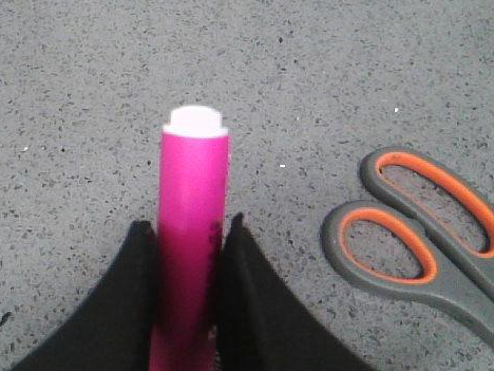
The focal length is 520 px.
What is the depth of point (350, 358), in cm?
6.8
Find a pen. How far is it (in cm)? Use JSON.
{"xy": [194, 142], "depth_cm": 9.8}
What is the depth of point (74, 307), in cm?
22.6
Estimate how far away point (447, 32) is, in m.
0.33
